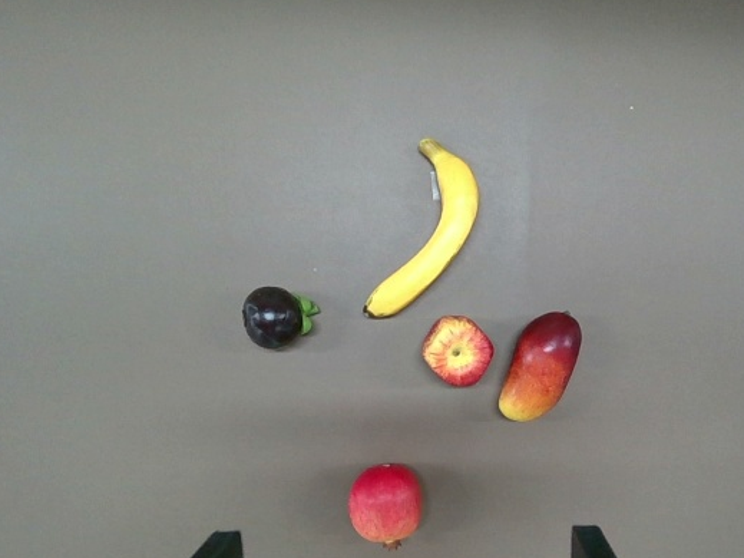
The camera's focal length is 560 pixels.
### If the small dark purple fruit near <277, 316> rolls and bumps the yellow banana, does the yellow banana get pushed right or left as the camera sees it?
right

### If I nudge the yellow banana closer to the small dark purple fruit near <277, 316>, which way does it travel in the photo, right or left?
left

